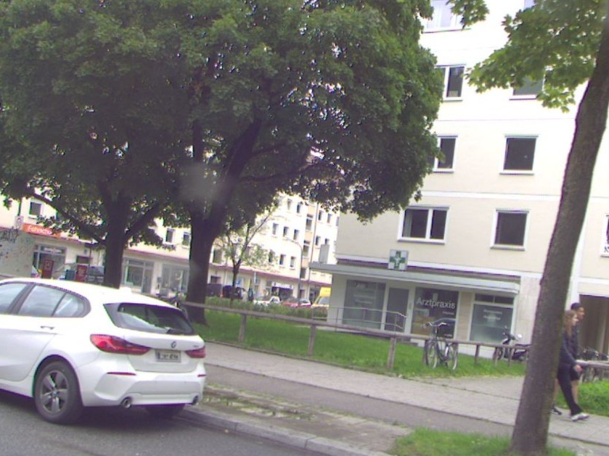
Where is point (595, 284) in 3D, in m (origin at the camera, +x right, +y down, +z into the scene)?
(10.93, 2.06, 26.61)

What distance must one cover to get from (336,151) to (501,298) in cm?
1874

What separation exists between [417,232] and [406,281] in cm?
481

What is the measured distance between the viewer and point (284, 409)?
9570 mm

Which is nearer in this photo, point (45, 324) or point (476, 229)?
point (45, 324)

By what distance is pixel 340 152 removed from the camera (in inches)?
621

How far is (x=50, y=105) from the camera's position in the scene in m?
17.4

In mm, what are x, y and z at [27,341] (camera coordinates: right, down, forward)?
(-2962, 1184, 7663)

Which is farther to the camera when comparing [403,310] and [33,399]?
[403,310]

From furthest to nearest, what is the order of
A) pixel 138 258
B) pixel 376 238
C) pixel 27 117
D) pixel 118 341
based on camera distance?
1. pixel 138 258
2. pixel 376 238
3. pixel 27 117
4. pixel 118 341

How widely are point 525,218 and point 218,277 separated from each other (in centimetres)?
3688

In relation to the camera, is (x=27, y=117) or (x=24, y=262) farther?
(x=24, y=262)

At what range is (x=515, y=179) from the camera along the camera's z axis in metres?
28.8

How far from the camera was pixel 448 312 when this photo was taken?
29.4 metres

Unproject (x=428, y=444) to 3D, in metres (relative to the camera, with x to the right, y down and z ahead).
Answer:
(1.39, 2.34, 7.82)

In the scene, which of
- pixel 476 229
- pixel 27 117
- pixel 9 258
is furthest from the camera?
pixel 476 229

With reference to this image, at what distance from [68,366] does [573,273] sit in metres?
5.38

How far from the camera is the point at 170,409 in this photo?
333 inches

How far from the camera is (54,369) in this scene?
7.35m

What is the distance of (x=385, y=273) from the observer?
99.3 ft

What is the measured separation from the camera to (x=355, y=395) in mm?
11197

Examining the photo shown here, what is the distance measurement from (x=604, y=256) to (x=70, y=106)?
64.2 feet

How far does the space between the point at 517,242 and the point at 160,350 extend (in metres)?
23.2
